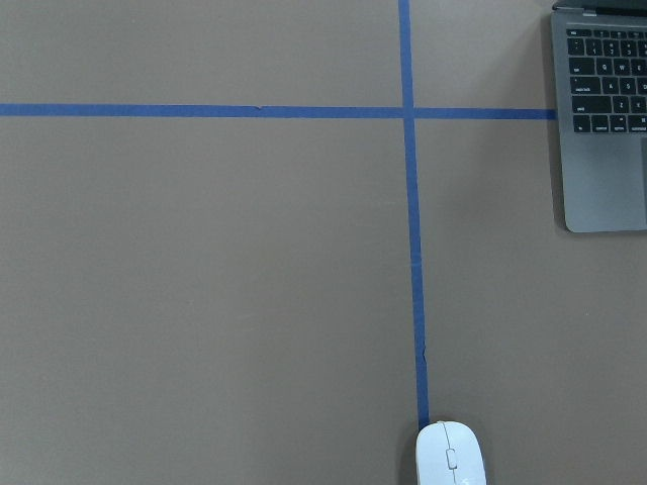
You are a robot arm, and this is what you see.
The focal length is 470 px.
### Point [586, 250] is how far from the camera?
17.4 in.

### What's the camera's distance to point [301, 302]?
15.8 in.

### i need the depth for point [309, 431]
15.6 in.

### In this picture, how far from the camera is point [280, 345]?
15.6 in.

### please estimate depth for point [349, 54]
16.5 in.

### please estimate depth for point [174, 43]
15.6 in.

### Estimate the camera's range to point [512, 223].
17.0 in.

